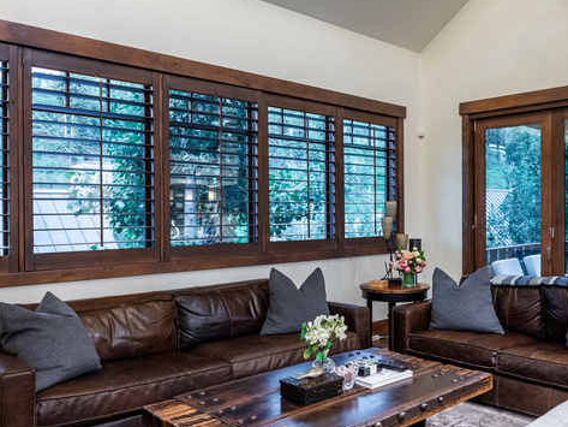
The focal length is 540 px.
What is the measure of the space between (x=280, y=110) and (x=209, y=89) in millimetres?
718

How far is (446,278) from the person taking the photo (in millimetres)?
4003

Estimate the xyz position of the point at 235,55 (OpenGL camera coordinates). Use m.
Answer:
(-0.36, 1.31, -4.61)

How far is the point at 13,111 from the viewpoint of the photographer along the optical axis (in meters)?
3.62

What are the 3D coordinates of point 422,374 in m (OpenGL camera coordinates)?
(0.75, -0.86, -2.77)

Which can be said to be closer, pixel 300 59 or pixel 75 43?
pixel 75 43

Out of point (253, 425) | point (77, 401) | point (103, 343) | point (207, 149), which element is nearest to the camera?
point (253, 425)

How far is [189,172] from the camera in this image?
4.35 metres

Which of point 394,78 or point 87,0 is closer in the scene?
point 87,0

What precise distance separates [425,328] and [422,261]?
87 cm

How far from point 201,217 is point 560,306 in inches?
110

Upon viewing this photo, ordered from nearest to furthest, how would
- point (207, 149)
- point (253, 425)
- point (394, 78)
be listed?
1. point (253, 425)
2. point (207, 149)
3. point (394, 78)

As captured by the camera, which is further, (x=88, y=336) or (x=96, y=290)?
(x=96, y=290)

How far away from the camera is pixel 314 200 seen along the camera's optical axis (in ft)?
16.9

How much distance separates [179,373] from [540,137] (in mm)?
3986

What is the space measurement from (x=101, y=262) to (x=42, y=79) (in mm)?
1249

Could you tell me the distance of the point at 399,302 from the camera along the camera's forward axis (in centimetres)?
479

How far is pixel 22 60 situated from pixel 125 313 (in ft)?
5.61

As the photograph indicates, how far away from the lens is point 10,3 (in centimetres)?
362

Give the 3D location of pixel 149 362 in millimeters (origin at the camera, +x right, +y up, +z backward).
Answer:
(-789, -912, -3431)

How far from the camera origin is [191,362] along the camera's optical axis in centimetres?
339

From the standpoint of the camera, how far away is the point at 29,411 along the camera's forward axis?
107 inches

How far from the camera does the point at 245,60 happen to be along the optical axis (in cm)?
467
